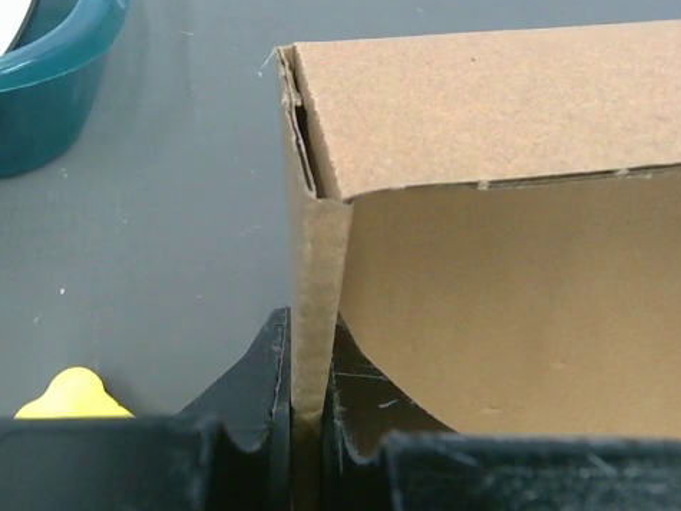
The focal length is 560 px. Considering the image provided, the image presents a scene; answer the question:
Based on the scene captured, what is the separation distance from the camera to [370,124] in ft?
0.281

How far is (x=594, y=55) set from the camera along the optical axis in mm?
104

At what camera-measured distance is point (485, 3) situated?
494 millimetres

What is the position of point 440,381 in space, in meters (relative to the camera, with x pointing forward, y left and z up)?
(0.175, -0.031, -0.038)

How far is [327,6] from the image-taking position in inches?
18.30

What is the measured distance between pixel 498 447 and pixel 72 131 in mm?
349

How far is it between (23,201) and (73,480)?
317mm

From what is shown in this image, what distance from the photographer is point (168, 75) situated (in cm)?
38.5

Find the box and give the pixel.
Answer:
(526, 191)

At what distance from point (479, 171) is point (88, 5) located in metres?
0.279

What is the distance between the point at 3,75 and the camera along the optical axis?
239 mm

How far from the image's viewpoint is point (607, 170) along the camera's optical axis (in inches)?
3.14

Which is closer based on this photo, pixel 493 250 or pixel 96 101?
pixel 493 250

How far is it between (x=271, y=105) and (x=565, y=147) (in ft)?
1.035

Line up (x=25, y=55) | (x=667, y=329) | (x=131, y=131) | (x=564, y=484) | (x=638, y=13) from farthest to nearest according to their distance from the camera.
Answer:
1. (x=638, y=13)
2. (x=131, y=131)
3. (x=25, y=55)
4. (x=667, y=329)
5. (x=564, y=484)

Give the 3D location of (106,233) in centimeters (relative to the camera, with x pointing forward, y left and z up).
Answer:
(29.3, 12.6, 1.2)

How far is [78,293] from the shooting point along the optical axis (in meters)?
0.268

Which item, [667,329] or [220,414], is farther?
[667,329]
